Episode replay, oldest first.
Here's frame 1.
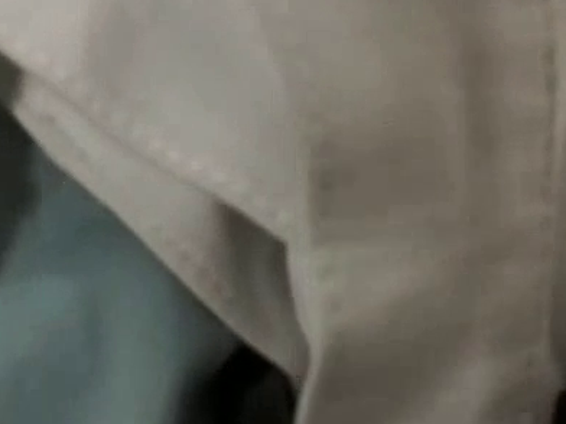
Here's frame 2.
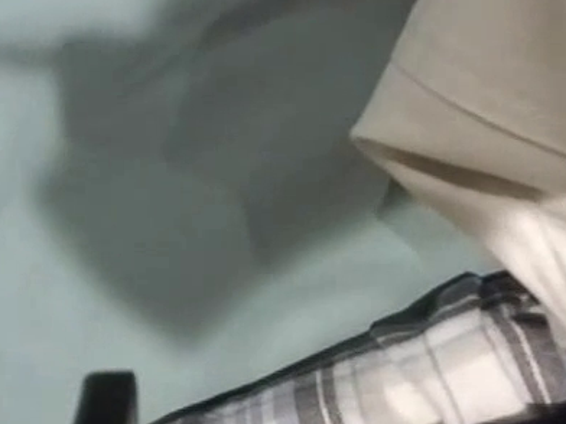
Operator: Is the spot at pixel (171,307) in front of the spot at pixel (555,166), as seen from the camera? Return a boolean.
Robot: false
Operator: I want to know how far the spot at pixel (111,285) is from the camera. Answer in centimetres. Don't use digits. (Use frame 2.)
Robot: thirty-six centimetres
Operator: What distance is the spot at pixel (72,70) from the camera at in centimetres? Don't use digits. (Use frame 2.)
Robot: thirty-four centimetres
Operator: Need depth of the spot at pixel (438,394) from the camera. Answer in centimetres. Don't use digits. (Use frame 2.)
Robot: thirty-three centimetres
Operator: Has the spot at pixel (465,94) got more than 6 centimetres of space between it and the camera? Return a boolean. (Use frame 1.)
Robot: true
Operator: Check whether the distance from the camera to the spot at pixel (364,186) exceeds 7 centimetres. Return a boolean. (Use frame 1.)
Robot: true
